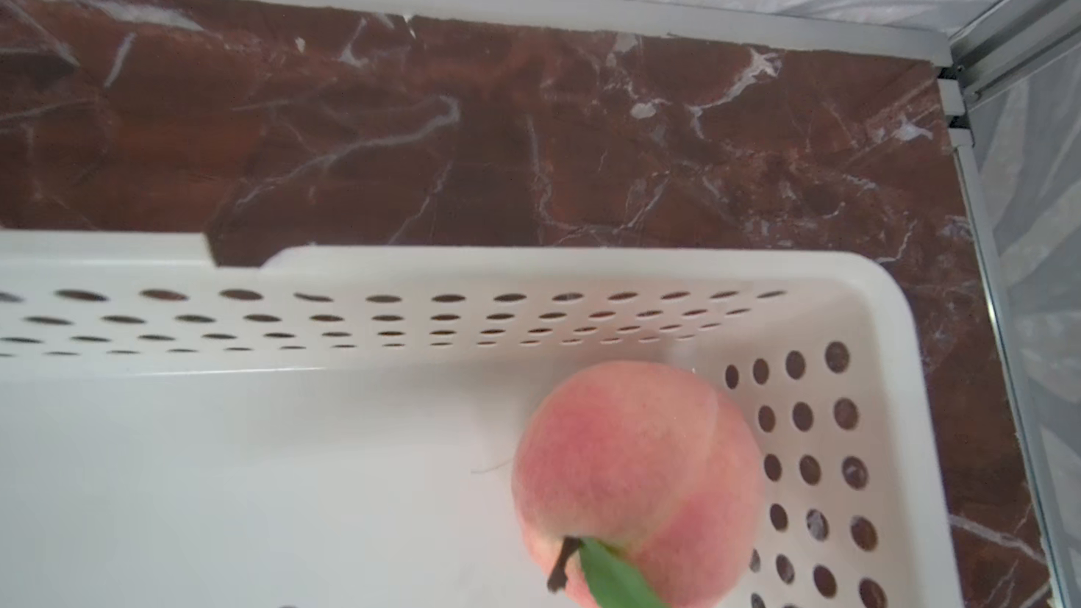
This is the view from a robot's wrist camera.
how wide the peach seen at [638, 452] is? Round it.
approximately 6cm

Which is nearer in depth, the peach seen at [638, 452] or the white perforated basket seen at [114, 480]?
the peach

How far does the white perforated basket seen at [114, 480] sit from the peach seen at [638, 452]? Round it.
approximately 16cm

